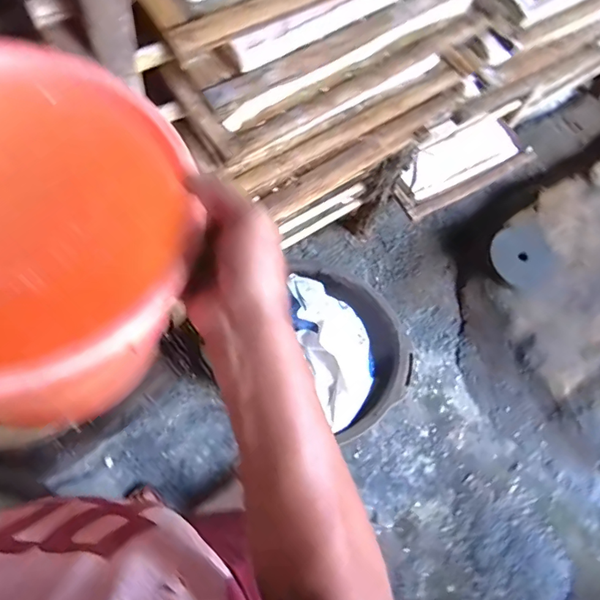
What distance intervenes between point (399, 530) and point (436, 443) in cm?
26.4

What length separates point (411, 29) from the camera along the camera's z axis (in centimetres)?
79.1

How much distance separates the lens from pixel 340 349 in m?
1.15

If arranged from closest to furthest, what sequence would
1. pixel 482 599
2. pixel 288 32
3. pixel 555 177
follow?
1. pixel 288 32
2. pixel 482 599
3. pixel 555 177

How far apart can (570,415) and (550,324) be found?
0.27 m

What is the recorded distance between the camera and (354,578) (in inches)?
12.08

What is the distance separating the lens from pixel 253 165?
0.82m

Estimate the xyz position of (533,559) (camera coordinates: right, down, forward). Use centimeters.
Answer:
(63.9, 71.0, 131.8)

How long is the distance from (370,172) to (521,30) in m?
0.47

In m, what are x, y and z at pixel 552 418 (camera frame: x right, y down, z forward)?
(0.753, 0.353, 1.435)

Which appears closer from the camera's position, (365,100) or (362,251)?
(365,100)

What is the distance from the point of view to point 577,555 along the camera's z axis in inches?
52.92

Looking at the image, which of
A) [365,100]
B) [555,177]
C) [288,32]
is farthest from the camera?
[555,177]

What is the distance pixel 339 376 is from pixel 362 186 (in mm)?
543

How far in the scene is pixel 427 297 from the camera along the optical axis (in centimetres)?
157.0

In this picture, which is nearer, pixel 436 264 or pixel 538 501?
pixel 538 501

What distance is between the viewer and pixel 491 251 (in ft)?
5.14

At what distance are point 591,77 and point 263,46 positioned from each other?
1.69m

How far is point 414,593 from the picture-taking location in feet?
4.13

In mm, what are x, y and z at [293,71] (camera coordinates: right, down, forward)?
(-10, -340, 719)

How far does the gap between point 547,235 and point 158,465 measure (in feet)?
4.63

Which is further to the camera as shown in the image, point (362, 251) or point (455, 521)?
point (362, 251)

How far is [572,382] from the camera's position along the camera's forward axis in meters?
1.43
